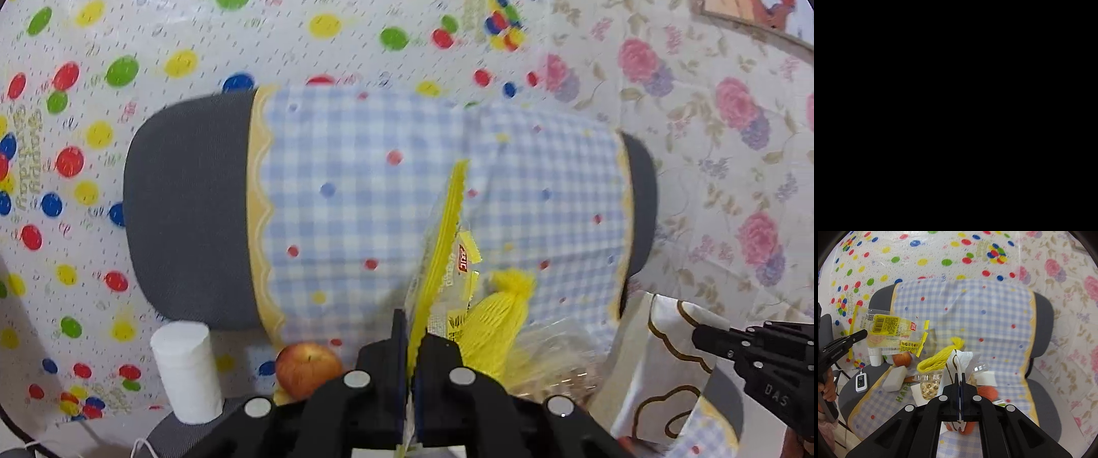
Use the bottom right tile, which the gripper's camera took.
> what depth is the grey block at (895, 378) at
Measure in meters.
about 0.317 meters
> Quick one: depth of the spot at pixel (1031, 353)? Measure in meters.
about 0.364 meters
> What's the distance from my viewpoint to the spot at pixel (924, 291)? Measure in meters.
about 0.331 meters
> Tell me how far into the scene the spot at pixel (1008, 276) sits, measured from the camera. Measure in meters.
about 0.501 meters
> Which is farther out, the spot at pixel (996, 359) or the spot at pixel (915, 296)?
the spot at pixel (996, 359)
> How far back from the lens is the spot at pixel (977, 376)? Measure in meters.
about 0.401 meters
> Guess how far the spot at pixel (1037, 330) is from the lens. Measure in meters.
about 0.328 meters
